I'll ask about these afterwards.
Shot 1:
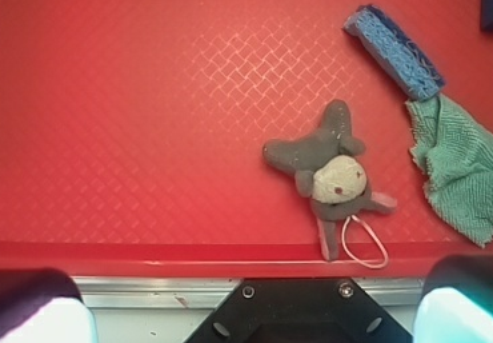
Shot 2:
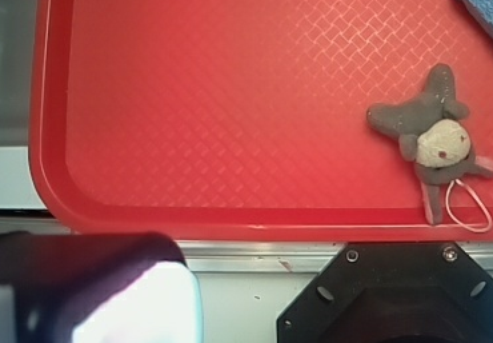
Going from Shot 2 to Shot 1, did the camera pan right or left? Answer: Right
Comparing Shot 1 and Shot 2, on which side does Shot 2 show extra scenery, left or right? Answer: Left
